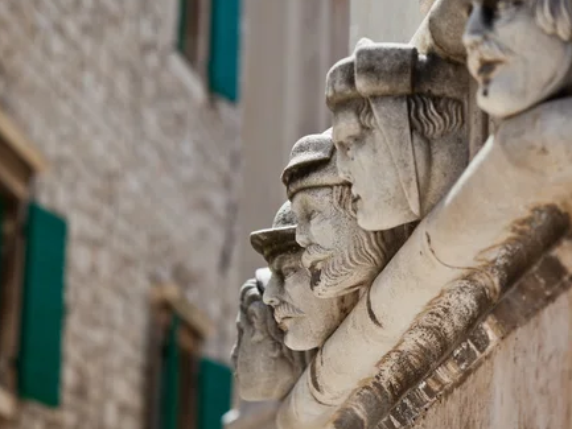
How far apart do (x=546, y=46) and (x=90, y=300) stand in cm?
1267

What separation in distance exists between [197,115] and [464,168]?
15473 millimetres

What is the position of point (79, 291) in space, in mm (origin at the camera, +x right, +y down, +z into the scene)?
(-1285, 478, 15692)

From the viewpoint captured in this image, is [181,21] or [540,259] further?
[181,21]

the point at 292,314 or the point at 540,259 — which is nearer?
the point at 540,259

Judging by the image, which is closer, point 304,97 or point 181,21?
point 304,97

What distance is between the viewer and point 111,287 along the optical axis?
16.4m

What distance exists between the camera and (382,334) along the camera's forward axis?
426cm

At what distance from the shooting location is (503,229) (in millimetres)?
3589

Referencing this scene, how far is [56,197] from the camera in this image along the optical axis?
15.3 metres

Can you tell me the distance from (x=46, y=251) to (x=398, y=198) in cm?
1110

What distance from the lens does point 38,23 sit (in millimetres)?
15138

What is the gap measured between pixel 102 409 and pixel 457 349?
1207 centimetres

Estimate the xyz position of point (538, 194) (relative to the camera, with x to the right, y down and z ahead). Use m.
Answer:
(0.35, -0.03, 3.44)

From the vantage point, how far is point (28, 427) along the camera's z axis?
14.4m

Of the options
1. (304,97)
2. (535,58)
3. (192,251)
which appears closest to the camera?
(535,58)

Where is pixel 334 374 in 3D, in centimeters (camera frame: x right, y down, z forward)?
(9, 30, 465)

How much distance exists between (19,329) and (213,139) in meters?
5.42

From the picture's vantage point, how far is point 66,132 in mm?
15581

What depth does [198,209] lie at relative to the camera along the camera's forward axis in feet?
62.3

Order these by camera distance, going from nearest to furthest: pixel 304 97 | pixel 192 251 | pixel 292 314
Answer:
pixel 292 314, pixel 304 97, pixel 192 251

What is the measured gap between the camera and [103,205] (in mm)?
16377

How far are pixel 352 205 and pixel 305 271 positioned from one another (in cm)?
61
